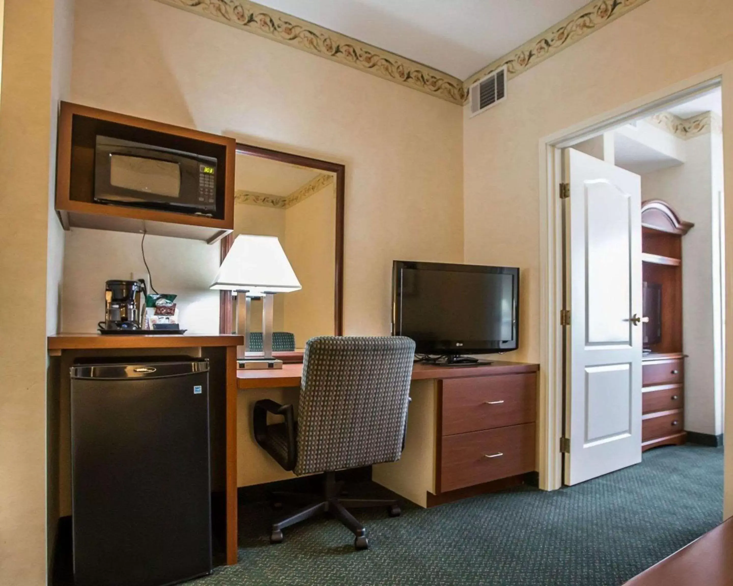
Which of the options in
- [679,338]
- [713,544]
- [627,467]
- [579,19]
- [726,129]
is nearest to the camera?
[713,544]

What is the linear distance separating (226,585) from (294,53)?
2.65 meters

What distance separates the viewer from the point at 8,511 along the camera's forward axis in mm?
1427

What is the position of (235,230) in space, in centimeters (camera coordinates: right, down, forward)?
(-69, -33, 248)

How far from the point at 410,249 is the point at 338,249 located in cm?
55

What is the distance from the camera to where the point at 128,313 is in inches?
76.5

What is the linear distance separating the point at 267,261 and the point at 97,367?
0.92 m

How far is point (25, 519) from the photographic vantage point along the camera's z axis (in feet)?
4.74

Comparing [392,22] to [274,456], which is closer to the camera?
[274,456]

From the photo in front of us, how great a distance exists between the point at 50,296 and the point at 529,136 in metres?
2.65

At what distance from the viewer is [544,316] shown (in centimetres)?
276

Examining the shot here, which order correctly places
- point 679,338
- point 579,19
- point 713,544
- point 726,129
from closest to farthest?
1. point 713,544
2. point 726,129
3. point 579,19
4. point 679,338

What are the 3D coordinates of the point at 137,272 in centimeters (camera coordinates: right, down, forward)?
(-109, -10, 224)

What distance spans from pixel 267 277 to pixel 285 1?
60.6 inches

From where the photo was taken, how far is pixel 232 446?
1839 millimetres

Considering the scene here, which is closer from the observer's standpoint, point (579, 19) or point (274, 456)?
point (274, 456)

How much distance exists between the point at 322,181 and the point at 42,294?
1639mm

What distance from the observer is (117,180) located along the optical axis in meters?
1.87

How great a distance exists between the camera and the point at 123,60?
2242 mm

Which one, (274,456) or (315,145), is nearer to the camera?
(274,456)

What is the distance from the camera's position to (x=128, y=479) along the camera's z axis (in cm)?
159

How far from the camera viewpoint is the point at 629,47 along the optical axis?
239 cm

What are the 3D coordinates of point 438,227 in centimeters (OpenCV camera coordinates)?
(50, -45, 323)
